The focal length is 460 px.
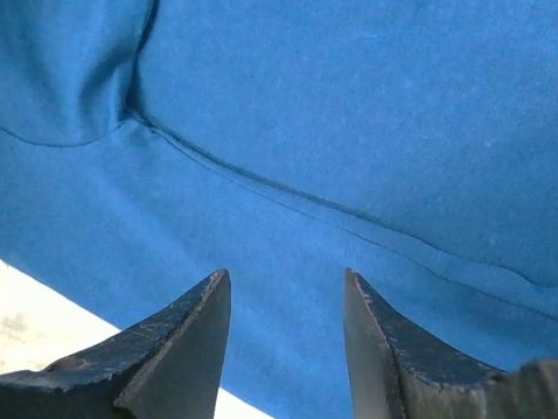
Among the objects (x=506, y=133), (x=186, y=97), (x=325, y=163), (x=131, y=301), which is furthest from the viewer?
(x=131, y=301)

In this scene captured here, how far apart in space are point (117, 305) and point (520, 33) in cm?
24.7

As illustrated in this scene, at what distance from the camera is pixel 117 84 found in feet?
0.79

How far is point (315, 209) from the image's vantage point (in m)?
0.22

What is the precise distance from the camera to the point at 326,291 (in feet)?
0.73

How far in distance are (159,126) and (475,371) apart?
0.698ft

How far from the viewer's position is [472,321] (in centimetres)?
19.8

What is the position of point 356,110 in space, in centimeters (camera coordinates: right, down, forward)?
(3.5, -4.5, 20.7)

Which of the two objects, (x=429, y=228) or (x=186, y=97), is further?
(x=186, y=97)

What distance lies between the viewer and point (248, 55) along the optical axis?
22.3 centimetres

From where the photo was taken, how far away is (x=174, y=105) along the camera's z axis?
241mm

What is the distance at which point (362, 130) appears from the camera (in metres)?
0.21

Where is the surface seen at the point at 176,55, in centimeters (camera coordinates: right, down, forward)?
(-5.1, -7.8, 23.6)

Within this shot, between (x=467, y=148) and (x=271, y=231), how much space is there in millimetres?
99

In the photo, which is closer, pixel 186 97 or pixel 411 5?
pixel 411 5

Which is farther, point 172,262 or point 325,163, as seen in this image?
point 172,262

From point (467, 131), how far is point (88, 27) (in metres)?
0.19

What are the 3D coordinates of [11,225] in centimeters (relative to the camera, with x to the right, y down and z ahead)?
(-16.6, 1.0, 29.1)

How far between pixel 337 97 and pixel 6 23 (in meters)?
0.19

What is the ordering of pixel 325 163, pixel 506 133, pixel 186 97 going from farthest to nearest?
pixel 186 97 → pixel 325 163 → pixel 506 133

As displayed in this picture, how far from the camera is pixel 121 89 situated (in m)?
0.24

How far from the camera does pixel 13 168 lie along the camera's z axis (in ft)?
0.93

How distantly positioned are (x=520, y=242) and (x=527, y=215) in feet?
0.04
